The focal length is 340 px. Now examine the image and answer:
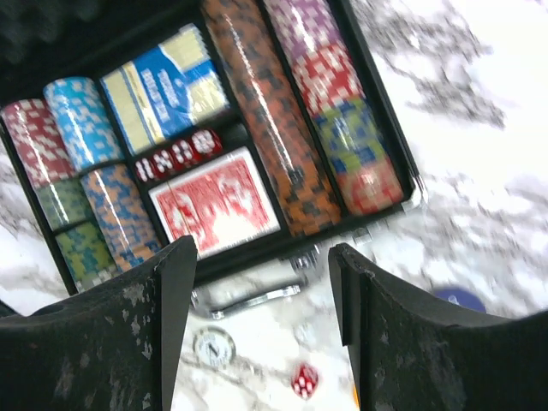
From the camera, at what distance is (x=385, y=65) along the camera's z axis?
9.93 inches

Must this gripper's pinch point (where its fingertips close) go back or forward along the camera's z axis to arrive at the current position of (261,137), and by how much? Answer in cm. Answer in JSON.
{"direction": "forward", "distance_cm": 8.2}

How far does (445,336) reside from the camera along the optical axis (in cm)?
5.0

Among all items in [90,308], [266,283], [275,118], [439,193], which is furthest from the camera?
[266,283]

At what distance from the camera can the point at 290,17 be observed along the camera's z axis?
216 millimetres

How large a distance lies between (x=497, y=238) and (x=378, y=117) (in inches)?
5.16

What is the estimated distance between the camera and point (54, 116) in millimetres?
257

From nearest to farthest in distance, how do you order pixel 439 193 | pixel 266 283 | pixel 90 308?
pixel 90 308 → pixel 439 193 → pixel 266 283

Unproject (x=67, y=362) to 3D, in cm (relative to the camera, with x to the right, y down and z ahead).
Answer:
(-3.8, 2.8, 6.1)

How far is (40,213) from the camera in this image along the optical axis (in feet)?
0.924

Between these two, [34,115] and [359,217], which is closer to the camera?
[359,217]

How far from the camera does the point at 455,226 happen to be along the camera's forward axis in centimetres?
25.5

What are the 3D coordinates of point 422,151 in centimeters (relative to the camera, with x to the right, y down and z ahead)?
(11.1, -4.2, 25.4)

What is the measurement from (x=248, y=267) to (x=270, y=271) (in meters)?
0.037

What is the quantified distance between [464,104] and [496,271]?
0.421 ft

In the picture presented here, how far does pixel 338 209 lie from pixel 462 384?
0.612 feet

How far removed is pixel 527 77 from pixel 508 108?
0.93 inches

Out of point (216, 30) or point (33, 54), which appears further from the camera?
point (33, 54)

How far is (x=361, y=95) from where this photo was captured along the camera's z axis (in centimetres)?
22.1

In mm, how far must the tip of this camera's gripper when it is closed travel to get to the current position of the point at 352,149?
105

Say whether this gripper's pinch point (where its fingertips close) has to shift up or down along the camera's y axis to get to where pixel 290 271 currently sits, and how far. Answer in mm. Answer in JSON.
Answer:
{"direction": "down", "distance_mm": 34}

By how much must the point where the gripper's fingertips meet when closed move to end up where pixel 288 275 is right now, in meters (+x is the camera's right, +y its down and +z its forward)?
(0.016, 0.037, 0.134)

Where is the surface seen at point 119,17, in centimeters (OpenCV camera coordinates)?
(-11.6, -14.0, 24.4)

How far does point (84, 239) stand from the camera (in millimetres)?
267

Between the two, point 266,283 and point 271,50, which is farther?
point 266,283

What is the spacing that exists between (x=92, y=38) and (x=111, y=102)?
0.047m

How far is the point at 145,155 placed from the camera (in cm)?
26.6
